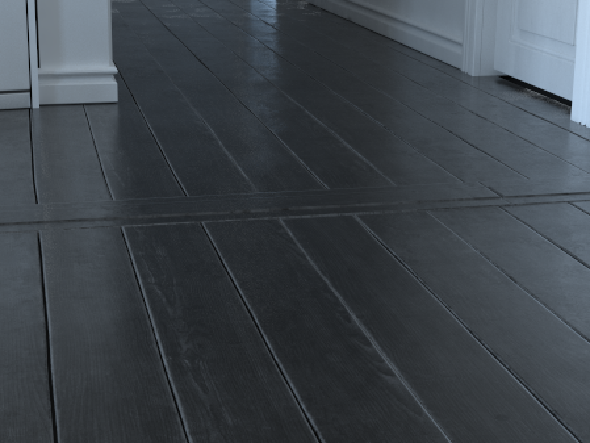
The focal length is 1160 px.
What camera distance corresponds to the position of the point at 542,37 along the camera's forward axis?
13.0ft

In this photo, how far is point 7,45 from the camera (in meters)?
3.59

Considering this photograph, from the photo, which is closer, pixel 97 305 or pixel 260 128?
pixel 97 305

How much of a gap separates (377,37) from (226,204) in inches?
113

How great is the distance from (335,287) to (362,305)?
0.10 m

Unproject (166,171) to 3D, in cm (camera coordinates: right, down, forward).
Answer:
(-33, -13, 292)

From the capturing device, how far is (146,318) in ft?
6.46

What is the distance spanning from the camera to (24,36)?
3.60 meters

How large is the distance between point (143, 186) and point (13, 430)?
1.27 metres

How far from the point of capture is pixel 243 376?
1.75m

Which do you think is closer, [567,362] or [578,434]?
[578,434]

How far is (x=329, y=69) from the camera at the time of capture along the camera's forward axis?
4.46 metres

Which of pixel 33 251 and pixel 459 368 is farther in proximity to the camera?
pixel 33 251

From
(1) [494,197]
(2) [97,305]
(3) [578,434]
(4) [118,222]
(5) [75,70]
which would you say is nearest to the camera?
(3) [578,434]

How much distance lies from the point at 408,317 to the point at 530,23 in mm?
2281

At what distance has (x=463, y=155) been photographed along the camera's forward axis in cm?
313

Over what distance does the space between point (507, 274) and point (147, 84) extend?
2.19m

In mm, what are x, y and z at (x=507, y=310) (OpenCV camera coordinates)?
(369, 155, 2035)

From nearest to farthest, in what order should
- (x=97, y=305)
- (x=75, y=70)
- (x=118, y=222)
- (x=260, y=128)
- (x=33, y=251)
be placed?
(x=97, y=305) → (x=33, y=251) → (x=118, y=222) → (x=260, y=128) → (x=75, y=70)

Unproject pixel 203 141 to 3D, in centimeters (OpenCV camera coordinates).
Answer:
(-26, -23, 326)

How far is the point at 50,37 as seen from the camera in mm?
3690

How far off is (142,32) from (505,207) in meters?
3.15

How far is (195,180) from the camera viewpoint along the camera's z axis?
284 centimetres
